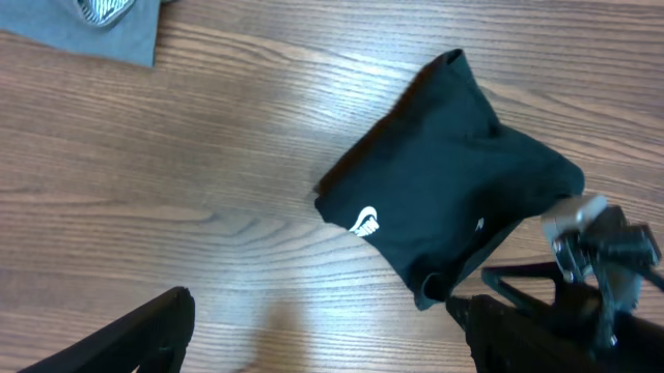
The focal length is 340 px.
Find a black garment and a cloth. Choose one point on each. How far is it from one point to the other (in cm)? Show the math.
Black garment: at (452, 175), depth ≈ 32.0 cm
Cloth: at (88, 32), depth ≈ 22.5 cm
Difference across the image ≈ 29.4 cm
Depth difference = 32.0 - 22.5 = 9.5 cm
Total distance = sqrt(difference across the image^2 + depth difference^2) = sqrt(29.4^2 + 9.5^2) = 30.9 cm
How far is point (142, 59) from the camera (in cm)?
24.1
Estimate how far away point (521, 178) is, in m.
0.322
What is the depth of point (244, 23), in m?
0.283
